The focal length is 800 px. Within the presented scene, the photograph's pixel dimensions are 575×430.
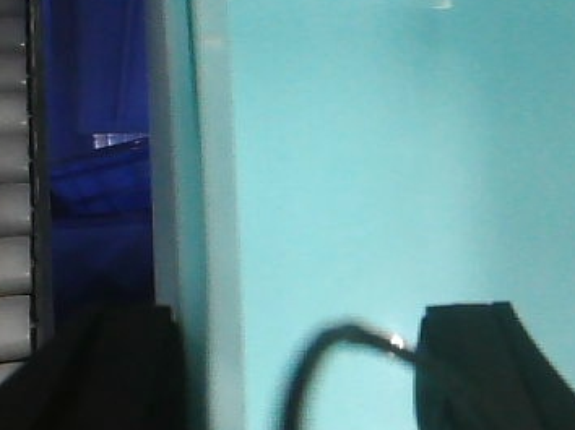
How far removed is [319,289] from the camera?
9.41 inches

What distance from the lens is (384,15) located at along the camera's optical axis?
0.231 metres

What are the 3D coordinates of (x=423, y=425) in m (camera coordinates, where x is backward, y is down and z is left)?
(-0.106, 0.027, -0.017)

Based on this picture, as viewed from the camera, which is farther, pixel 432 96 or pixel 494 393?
pixel 432 96

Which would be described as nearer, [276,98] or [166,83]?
[166,83]

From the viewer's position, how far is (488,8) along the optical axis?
0.769ft

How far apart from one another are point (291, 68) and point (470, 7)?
2.24 inches

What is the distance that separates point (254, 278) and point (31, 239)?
0.755 feet

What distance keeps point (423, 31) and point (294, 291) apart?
0.280 ft

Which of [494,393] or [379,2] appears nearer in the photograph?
[494,393]

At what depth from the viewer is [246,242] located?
0.239 metres

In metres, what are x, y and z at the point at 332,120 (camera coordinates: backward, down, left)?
(-0.228, -0.027, -0.013)

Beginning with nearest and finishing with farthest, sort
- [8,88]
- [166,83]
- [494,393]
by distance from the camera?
1. [494,393]
2. [166,83]
3. [8,88]

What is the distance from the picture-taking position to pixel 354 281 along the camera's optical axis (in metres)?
0.236

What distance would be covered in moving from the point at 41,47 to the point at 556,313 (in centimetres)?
38.5

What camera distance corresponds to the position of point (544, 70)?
234 millimetres

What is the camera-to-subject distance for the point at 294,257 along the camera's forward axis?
237 mm

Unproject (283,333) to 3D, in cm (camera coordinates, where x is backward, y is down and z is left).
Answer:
(-24.7, 3.5, 0.1)

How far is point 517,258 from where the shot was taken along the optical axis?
22.6 centimetres

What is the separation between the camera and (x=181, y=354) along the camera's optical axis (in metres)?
0.114

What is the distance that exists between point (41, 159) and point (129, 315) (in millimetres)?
372

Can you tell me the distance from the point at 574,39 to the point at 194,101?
14.3 cm

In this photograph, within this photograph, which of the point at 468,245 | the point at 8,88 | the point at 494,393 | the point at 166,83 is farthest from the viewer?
the point at 8,88
